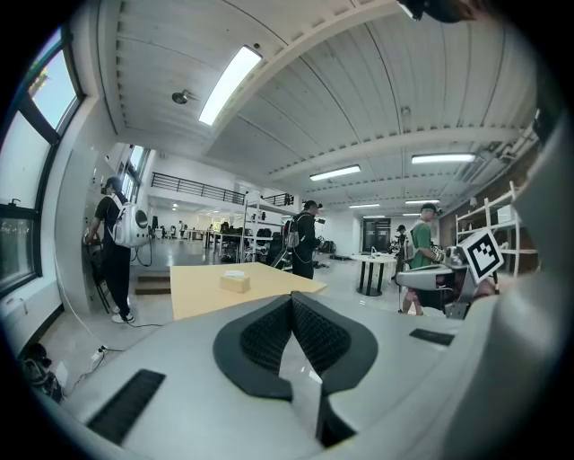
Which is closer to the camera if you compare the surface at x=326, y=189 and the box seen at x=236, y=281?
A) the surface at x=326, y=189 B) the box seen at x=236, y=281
B)
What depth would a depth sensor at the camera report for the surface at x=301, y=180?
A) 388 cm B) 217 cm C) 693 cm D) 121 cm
A)
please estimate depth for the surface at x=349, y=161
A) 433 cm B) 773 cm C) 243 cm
C)
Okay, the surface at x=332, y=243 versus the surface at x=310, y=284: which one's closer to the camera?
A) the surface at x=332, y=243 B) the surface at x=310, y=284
B)
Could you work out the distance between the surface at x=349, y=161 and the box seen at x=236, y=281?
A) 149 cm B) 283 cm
B)
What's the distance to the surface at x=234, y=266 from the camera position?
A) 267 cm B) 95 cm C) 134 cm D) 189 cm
C)
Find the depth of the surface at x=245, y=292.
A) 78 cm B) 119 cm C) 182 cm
A)
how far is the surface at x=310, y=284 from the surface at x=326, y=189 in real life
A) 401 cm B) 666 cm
A)
